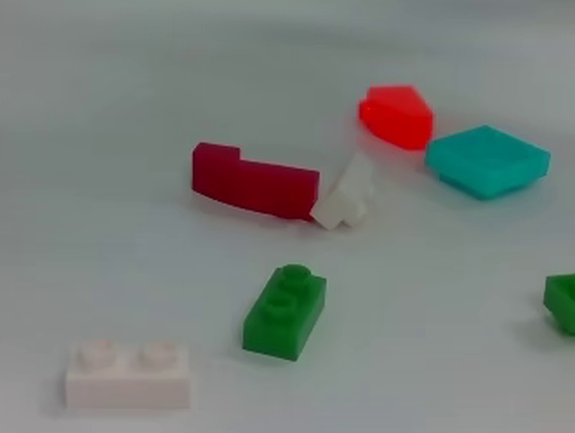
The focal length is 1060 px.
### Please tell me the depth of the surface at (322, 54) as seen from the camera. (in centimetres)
52.8cm from the camera.

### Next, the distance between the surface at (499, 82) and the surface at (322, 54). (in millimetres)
Around 86mm.

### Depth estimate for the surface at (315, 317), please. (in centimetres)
31.0cm, roughly.

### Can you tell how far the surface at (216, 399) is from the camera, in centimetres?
Looks like 27.8cm.

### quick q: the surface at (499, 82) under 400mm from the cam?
No

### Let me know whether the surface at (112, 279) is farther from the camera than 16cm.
Yes

